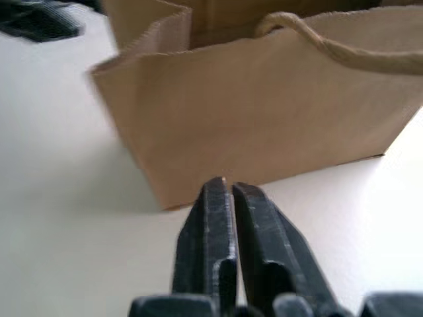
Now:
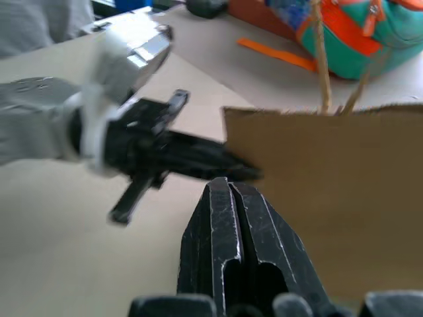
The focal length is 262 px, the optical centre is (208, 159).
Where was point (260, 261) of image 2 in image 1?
on the gripper
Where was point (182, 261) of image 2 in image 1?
on the gripper
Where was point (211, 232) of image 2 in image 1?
on the gripper
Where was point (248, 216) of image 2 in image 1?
on the gripper
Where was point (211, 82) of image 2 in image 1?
out of view
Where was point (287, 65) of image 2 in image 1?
out of view
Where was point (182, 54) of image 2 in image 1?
out of view
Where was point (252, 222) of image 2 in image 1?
on the gripper
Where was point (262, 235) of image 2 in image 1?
on the gripper
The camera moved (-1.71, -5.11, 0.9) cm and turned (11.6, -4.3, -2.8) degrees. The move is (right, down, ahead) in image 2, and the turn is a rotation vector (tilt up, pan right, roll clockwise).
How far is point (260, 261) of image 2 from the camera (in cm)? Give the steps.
Same point in image 1: it moves with the camera, so can't triangulate
Estimated depth ≈ 5.8 cm
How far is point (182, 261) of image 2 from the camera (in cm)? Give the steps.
Same point in image 1: it moves with the camera, so can't triangulate
Estimated depth ≈ 6.1 cm
